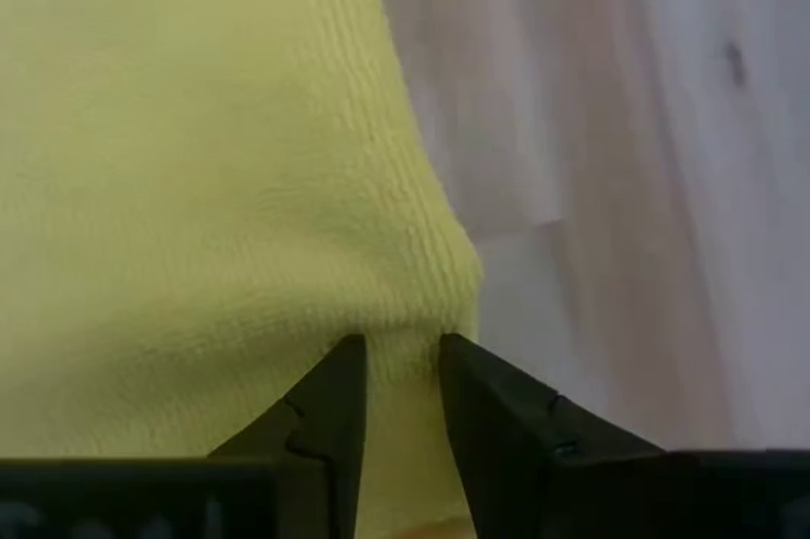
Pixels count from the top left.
From the gripper's perspective, how far above or below its aim is the yellow towel at column 158, row 213?
Answer: Up 3.0 centimeters.
Which way is the yellow towel at column 158, row 213, left or right of the gripper jaws?
Answer: Left.
